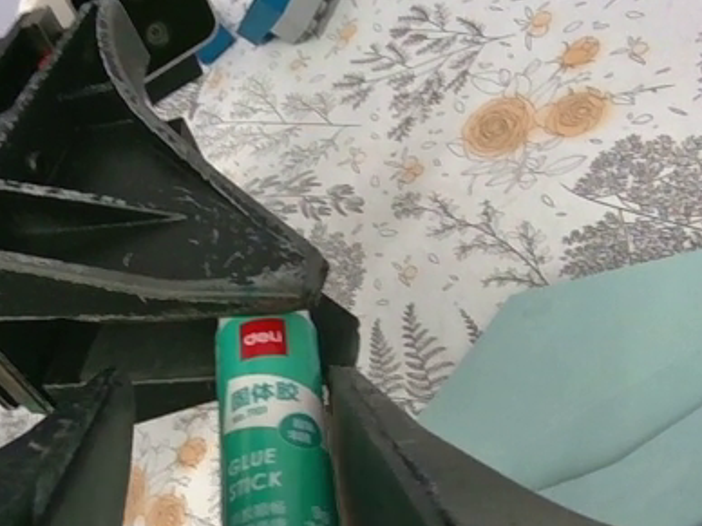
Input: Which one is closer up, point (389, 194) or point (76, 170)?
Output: Point (76, 170).
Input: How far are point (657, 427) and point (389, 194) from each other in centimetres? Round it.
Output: 19 centimeters.
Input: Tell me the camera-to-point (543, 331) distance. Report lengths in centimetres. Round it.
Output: 37 centimeters.
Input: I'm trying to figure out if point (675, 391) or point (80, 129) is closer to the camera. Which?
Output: Point (80, 129).
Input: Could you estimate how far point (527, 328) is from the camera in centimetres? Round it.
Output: 38 centimeters.
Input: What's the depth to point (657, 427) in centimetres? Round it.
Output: 33 centimeters.
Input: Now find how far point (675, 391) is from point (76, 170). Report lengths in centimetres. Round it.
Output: 26 centimeters.
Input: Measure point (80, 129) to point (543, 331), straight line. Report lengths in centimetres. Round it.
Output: 25 centimeters.
